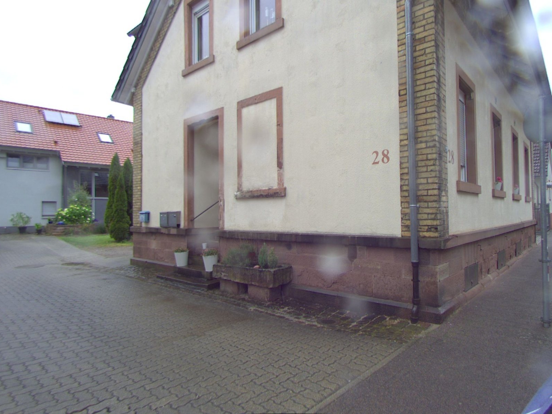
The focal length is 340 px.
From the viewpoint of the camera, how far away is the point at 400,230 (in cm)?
500

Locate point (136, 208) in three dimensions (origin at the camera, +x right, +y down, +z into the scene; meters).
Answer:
(-4.29, 0.03, 10.71)

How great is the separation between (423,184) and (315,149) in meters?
2.05

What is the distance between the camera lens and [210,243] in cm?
911

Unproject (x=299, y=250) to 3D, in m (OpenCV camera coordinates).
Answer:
(0.43, 0.76, 6.23)

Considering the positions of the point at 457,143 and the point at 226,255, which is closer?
the point at 457,143

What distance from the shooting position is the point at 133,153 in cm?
1088

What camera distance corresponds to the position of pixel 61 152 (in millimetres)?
25260

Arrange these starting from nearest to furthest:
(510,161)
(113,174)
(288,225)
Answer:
(288,225) < (510,161) < (113,174)

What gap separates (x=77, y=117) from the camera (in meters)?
30.7

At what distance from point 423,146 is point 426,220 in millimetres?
1000

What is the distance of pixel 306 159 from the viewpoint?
20.4 feet

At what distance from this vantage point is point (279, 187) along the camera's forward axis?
6593mm

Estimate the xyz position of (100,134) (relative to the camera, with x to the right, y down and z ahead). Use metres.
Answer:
(-15.03, -6.04, 29.96)

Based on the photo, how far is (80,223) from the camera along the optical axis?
22.3 meters

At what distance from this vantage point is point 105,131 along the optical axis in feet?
100

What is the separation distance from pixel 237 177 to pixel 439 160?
13.9ft

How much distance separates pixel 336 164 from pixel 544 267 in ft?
21.0

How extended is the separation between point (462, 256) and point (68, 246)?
1698cm

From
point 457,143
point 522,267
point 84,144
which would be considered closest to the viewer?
point 457,143

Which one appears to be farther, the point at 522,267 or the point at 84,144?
the point at 84,144

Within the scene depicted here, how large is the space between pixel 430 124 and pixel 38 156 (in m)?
28.4

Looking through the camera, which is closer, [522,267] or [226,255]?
[226,255]
